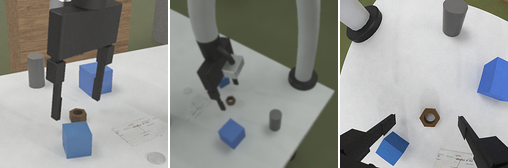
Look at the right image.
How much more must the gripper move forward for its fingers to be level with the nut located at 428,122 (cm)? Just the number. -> 1.3
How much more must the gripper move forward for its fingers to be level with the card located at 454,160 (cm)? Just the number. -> 1.3
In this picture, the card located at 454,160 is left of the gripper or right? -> right
